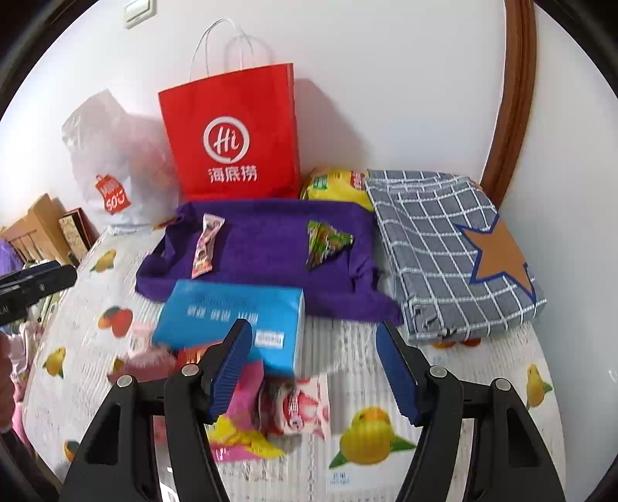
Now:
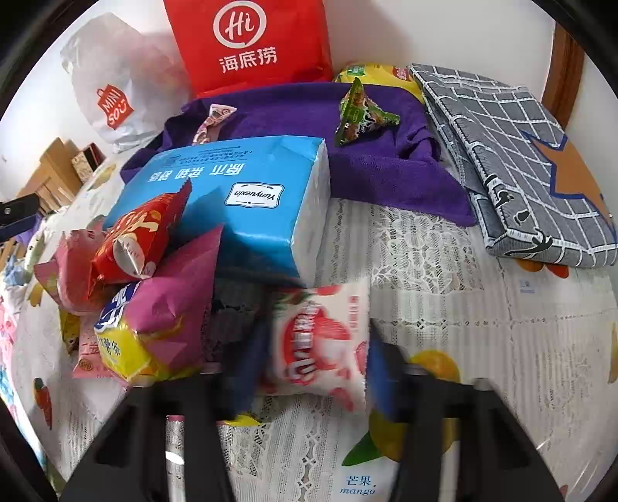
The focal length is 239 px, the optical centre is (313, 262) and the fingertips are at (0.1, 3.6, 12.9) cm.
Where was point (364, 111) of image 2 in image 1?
[326, 244]
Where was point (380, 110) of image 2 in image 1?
[338, 235]
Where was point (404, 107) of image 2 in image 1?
[357, 225]
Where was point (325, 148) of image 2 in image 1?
[303, 297]
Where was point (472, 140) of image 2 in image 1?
[402, 265]
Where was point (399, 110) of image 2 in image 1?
[353, 228]
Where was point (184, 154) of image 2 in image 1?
[210, 294]
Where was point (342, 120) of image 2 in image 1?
[311, 252]
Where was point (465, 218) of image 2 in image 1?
[394, 322]
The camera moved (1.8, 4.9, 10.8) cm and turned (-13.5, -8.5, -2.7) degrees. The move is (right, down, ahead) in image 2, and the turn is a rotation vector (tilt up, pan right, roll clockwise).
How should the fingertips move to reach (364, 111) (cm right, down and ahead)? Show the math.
Match in image 1: (326, 244)
Lens distortion: too large to triangulate
Estimated depth ≈ 19.1 cm
Right of the camera ≈ 4.9 cm
Down from the camera ≈ -14.6 cm
From the fingertips = (right, down, depth) − fingertips = (4.9, -14.6, 19.1) − (0.1, 3.6, 12.9) = (4.8, -18.2, 6.2) cm
Between the fingers? no
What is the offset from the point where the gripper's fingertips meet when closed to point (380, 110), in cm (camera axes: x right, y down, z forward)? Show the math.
Match in image 1: (338, 235)
Lens distortion: too large to triangulate
Estimated depth ≈ 20.9 cm
Right of the camera ≈ 7.1 cm
Down from the camera ≈ -16.3 cm
From the fingertips = (right, down, depth) − fingertips = (7.1, -16.3, 20.9) − (0.1, 3.6, 12.9) = (7.0, -19.9, 8.0) cm
Between the fingers? no
